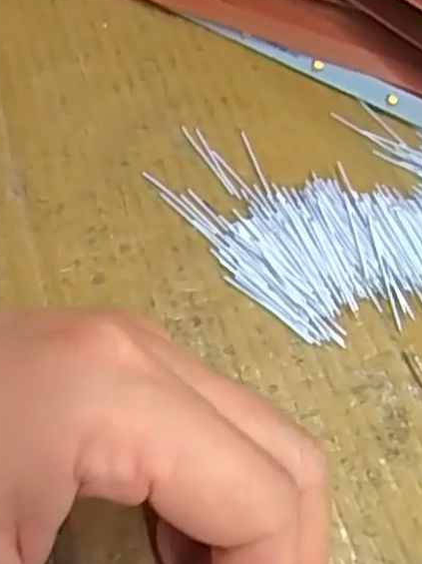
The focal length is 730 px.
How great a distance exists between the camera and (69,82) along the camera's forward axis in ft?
0.933

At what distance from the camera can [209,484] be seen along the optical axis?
0.444ft

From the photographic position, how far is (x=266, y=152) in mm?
277

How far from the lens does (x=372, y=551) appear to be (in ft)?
0.651

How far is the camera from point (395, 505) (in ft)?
0.674

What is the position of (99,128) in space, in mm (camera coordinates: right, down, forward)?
(-41, -57, 273)

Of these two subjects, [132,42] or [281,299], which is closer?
[281,299]

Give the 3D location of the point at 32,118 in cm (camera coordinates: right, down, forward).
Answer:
(-6.6, -6.1, 27.5)

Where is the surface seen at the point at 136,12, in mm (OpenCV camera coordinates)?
(-31, -114, 309)

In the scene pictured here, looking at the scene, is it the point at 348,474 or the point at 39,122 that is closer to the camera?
the point at 348,474

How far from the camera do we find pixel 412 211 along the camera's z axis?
25.5 centimetres

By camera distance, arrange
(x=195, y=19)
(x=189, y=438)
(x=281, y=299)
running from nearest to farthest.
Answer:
(x=189, y=438), (x=281, y=299), (x=195, y=19)

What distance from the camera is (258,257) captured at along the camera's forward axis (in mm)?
243

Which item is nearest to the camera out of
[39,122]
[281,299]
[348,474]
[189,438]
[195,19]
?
[189,438]

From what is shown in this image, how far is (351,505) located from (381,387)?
3.8cm

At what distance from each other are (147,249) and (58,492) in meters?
0.123

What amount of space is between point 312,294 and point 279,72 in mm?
105

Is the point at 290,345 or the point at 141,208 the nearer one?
the point at 290,345

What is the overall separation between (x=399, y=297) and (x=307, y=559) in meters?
0.102

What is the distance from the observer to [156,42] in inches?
11.74

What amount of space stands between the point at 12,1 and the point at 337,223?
0.170m

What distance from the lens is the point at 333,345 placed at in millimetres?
230

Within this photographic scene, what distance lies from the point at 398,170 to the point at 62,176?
0.406 ft
